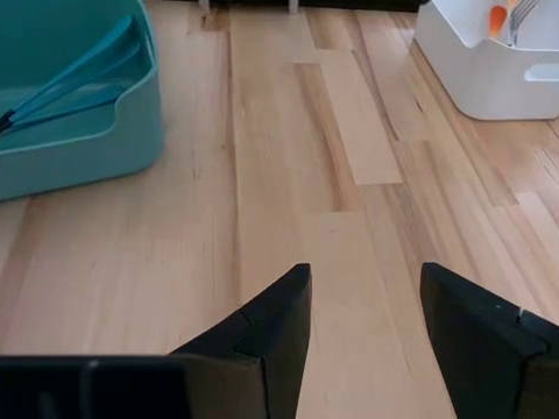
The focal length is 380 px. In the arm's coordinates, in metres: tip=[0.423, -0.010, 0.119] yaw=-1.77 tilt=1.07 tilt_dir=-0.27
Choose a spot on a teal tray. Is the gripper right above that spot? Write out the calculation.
Teal tray: pixel (29, 36)
Spot straight below the gripper: (324, 396)
Offset right in the picture ≈ -0.240 m
Offset up in the picture ≈ 0.229 m
Picture right, in the arm's axes = (cos(yaw), sin(yaw)) = (cos(-1.77), sin(-1.77)) = (-0.198, -0.980)
Picture up, in the arm's axes = (-sin(yaw), cos(yaw)) = (0.980, -0.198)
Move = offset right × picture right + offset up × picture up = -0.240 × (-0.198, -0.980) + 0.229 × (0.980, -0.198) = (0.272, 0.190) m
New position = tip + move = (0.423, -0.010) + (0.272, 0.190) = (0.695, 0.180) m
Distance to move = √(0.272² + 0.190²) = 0.332 m
Lined up (within 0.02 m)? 0.332 ≥ 0.02, so no
